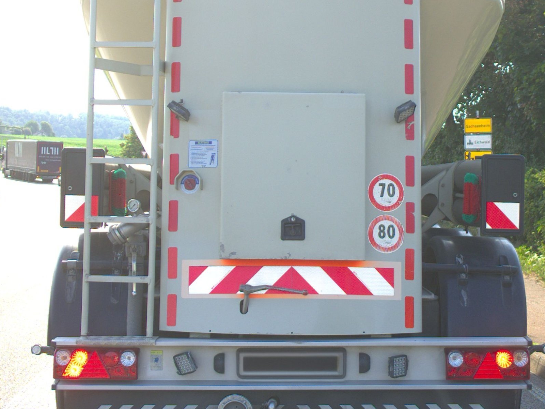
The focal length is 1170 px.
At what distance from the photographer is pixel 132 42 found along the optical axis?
21.8 ft

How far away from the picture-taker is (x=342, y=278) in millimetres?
5876

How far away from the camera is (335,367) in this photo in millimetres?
5928

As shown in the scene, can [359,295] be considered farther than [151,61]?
No

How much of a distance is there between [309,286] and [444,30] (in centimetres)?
157

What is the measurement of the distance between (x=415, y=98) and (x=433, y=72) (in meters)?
0.62

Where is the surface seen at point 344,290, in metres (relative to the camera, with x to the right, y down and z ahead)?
(0.36, 0.43, 5.86)

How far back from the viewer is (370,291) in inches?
231

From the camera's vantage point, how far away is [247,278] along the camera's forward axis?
5.84 m

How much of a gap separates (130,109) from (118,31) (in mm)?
1088

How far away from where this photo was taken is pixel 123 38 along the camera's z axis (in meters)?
6.68

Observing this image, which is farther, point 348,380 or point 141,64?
point 141,64

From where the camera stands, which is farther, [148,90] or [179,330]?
[148,90]

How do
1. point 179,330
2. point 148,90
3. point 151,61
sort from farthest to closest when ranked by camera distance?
point 148,90, point 151,61, point 179,330

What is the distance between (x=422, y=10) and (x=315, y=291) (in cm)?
158

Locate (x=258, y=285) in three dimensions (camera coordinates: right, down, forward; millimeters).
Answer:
(-70, 403, 5860)

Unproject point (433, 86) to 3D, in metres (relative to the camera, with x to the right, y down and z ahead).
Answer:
(0.93, -0.68, 6.76)

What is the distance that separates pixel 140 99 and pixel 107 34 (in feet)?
1.61

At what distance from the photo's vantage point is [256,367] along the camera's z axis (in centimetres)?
586

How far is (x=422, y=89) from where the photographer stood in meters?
6.04

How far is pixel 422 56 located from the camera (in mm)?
6090

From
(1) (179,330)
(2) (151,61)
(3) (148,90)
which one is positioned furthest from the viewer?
(3) (148,90)

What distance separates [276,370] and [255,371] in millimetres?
132
